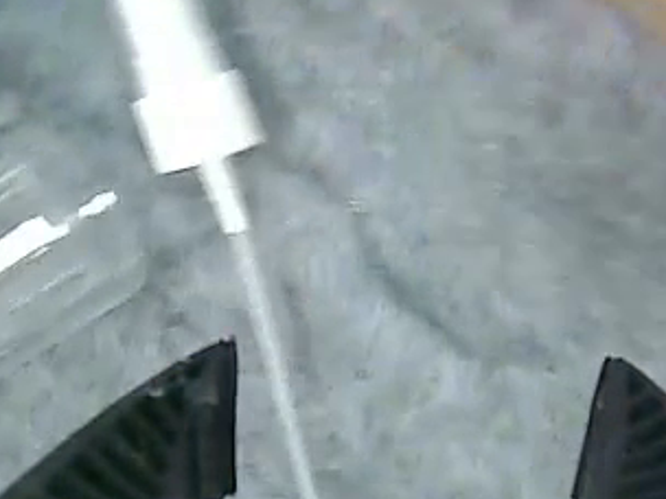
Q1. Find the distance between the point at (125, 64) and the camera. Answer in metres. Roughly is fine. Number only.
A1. 0.23

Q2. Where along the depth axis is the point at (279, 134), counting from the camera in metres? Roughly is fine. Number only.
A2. 0.23

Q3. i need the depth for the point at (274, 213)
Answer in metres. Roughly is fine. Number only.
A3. 0.24

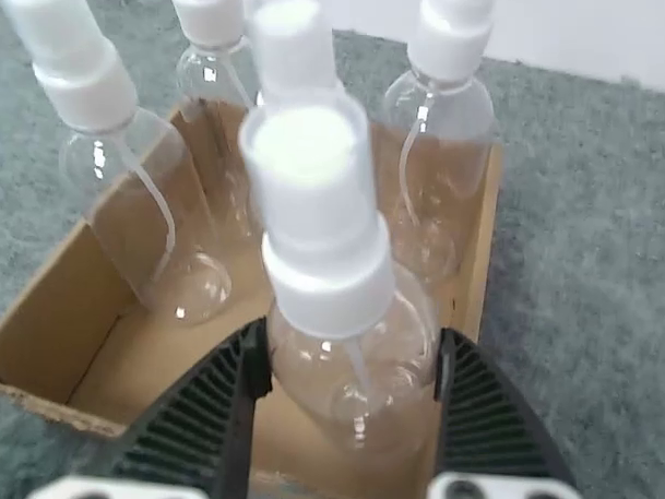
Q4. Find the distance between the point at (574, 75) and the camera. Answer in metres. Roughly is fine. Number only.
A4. 0.33

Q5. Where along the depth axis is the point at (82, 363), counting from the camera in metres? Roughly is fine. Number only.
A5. 0.21

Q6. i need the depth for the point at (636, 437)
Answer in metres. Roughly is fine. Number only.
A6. 0.20

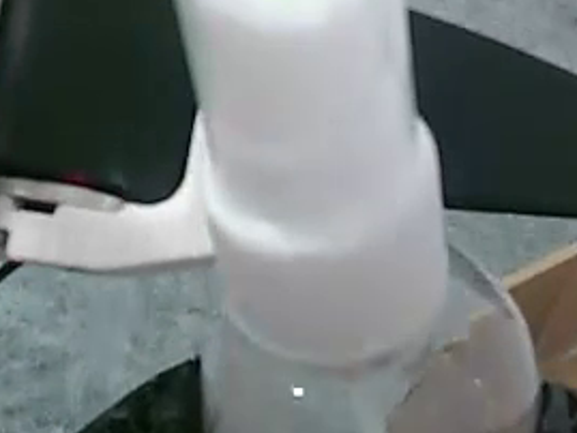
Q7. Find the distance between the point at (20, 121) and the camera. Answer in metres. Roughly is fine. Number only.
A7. 0.12

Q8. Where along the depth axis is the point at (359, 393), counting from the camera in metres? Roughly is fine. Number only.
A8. 0.11

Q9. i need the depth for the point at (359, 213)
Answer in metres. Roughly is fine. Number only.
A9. 0.08

